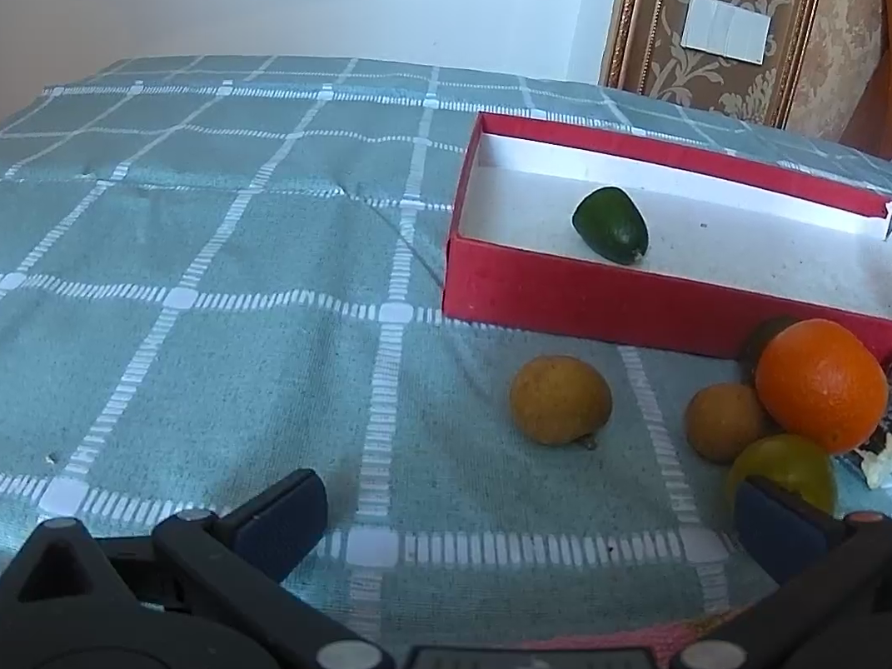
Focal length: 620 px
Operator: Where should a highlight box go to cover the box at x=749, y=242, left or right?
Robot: right
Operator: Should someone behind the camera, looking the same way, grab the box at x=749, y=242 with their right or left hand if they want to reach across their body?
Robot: left
